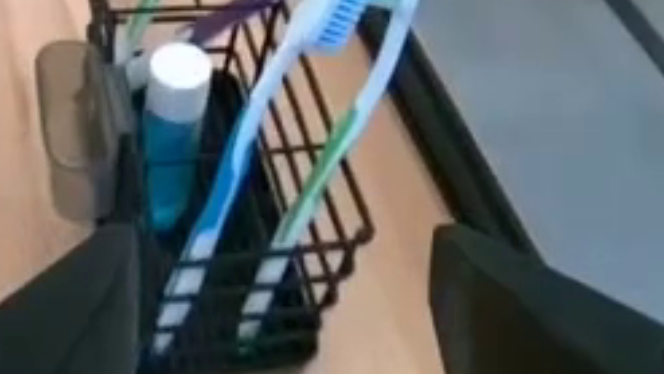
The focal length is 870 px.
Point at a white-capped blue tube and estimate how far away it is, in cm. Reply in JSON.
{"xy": [178, 135], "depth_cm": 32.8}
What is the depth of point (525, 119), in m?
1.66
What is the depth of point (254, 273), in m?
0.36
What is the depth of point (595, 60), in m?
1.81
